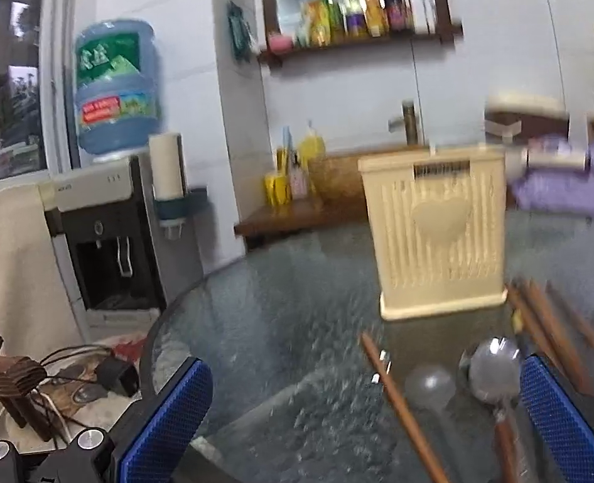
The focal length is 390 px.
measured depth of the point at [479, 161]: 0.319 m
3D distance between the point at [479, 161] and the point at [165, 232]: 0.873 m
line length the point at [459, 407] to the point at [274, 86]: 1.431 m
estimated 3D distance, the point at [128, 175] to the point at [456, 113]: 1.138 m
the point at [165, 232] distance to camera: 1.014 m
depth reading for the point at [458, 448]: 0.194 m
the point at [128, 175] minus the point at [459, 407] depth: 0.677 m
